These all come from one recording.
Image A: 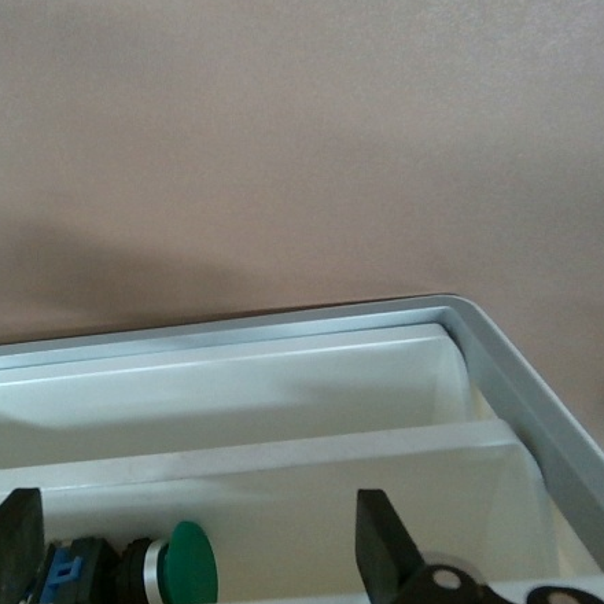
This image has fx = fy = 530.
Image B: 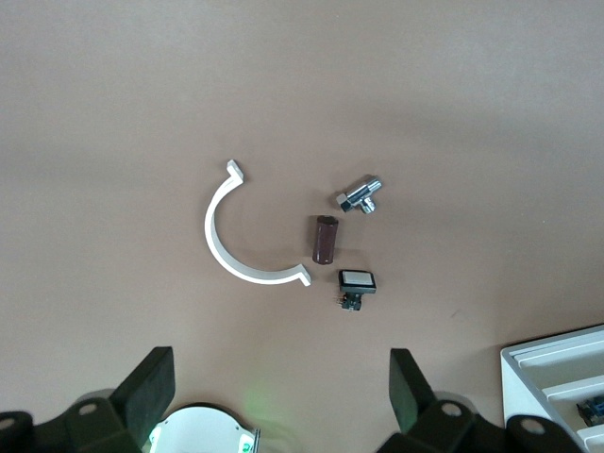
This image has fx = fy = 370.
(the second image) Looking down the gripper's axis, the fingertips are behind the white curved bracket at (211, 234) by 32.2 cm.
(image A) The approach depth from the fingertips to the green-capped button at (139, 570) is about 3.1 cm.
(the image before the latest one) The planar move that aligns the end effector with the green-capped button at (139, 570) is 2.5 cm to the left and 3.5 cm down.
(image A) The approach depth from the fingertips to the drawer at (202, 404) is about 10.1 cm.
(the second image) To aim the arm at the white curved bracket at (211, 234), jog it 11.3 cm to the left and 2.9 cm up.
